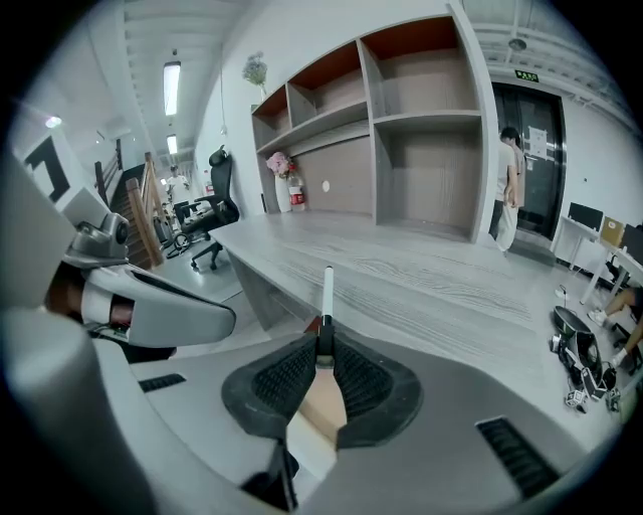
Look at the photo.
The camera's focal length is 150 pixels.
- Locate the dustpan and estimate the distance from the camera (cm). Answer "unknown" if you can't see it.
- unknown
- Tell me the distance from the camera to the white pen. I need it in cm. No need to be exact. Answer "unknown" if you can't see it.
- 15 centimetres
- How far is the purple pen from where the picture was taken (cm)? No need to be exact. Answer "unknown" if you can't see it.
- unknown
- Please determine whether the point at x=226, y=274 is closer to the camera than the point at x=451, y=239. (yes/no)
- no
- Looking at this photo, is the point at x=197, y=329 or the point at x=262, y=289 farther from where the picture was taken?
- the point at x=262, y=289
